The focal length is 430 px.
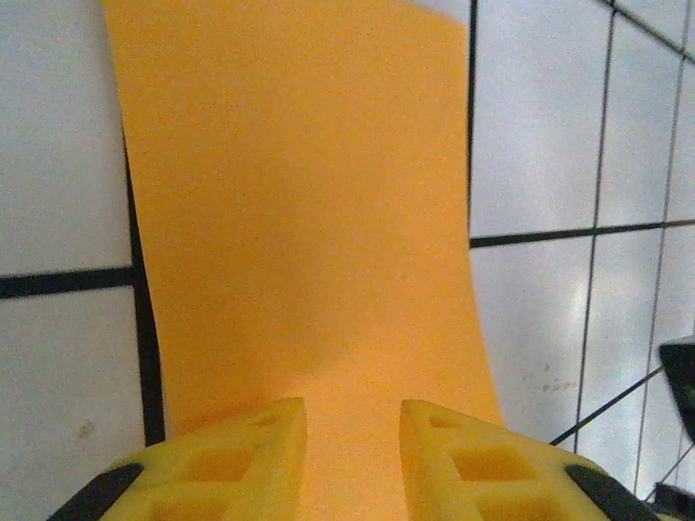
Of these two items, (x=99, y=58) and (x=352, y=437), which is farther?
(x=352, y=437)

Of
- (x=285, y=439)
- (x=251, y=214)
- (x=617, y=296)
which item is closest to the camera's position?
(x=285, y=439)

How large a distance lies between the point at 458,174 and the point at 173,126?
8.8 centimetres

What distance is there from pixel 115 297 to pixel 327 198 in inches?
2.05

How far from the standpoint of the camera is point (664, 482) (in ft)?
1.10

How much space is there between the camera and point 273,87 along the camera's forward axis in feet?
0.31

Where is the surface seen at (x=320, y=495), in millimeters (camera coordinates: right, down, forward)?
(-7, 64, 117)

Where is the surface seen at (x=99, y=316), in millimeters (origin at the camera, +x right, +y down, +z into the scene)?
(-46, 10, 79)

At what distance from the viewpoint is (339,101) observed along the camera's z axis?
106 mm

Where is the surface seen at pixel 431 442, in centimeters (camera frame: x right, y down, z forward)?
(1.4, 3.0, 7.0)

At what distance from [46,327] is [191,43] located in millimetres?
59

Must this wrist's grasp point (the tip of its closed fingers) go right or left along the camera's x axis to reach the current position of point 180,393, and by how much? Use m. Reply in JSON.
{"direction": "left", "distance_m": 0.036}

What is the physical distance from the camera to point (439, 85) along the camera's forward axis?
0.415ft

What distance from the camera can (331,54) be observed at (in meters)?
0.10

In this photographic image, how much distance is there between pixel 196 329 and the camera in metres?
0.09

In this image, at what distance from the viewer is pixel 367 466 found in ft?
0.42

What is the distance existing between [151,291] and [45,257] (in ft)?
0.06

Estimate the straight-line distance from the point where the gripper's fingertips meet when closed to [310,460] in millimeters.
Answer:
29

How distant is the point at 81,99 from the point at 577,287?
7.99 inches

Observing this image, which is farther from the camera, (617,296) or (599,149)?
(617,296)

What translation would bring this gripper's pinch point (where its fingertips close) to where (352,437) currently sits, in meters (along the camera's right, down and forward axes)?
(0.001, 0.016, 0.028)

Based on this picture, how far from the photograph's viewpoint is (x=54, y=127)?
71 millimetres

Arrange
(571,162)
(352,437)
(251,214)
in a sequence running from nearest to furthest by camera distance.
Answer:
(251,214)
(352,437)
(571,162)

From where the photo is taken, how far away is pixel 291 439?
7.5 cm

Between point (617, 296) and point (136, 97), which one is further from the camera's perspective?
point (617, 296)

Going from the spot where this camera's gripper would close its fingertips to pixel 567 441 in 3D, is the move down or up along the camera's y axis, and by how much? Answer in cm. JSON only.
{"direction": "down", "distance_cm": 5.5}

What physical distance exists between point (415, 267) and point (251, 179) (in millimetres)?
58
